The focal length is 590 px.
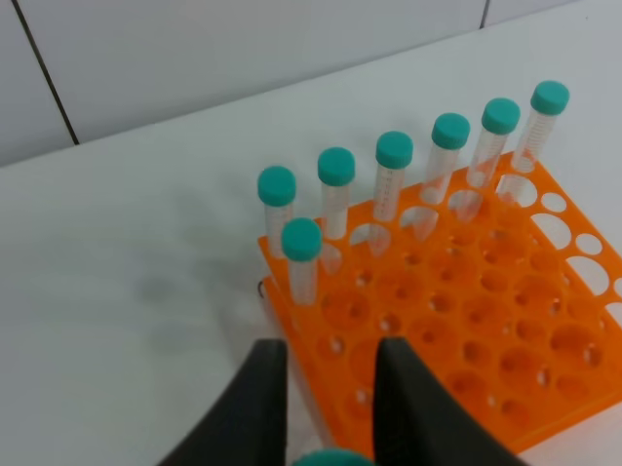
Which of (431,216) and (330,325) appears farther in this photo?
(431,216)

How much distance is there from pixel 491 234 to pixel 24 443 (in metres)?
0.32

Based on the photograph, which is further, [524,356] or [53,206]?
[53,206]

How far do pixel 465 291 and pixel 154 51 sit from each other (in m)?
0.30

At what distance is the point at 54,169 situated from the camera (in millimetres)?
478

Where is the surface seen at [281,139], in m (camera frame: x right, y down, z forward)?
(-0.025, -0.079, 0.500)

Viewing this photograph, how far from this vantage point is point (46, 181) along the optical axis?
18.51 inches

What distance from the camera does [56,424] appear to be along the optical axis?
357 millimetres

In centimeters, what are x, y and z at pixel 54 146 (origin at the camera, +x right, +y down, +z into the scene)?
(-21.2, -7.1, 49.5)

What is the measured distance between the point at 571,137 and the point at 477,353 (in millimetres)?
249

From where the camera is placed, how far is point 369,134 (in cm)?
50.5

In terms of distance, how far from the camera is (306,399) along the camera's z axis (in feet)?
1.20

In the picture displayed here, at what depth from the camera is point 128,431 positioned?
0.35 metres

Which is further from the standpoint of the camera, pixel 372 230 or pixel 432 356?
pixel 372 230

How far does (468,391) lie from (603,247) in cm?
13.3

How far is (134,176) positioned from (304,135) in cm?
14.4

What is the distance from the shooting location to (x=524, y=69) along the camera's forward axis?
557 mm

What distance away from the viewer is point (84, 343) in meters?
0.39

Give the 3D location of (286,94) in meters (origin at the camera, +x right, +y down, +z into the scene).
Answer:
(-0.022, -0.125, 0.533)

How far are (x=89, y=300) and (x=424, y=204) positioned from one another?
236 millimetres

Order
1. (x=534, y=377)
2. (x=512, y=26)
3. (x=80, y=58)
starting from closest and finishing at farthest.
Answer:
(x=534, y=377)
(x=80, y=58)
(x=512, y=26)

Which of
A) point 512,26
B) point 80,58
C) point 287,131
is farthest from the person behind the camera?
point 512,26

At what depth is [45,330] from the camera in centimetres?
39.4
